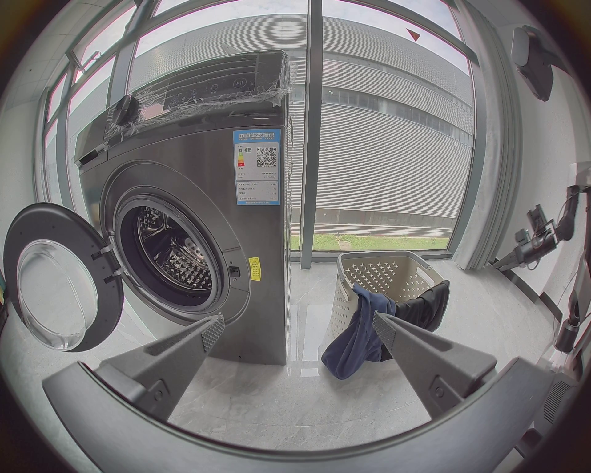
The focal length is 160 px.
straight-line distance the energy-rating sticker seen at (x=256, y=165) to the small yellow sticker seen at (x=254, y=269) = 182 millimeters
less depth (the energy-rating sticker seen at (x=256, y=165) vs the surface at (x=375, y=249)) = the energy-rating sticker seen at (x=256, y=165)
range to the small yellow sticker seen at (x=254, y=269) = 290 millimeters
dist the surface at (x=355, y=327) to the surface at (x=201, y=150) = 508 millimeters
farther from lens, the surface at (x=152, y=297) or the surface at (x=408, y=127) = the surface at (x=408, y=127)
spatial distance the surface at (x=375, y=249) to the surface at (x=161, y=324) = 1391 millimeters
the surface at (x=306, y=99) range from camera = 663 millimeters
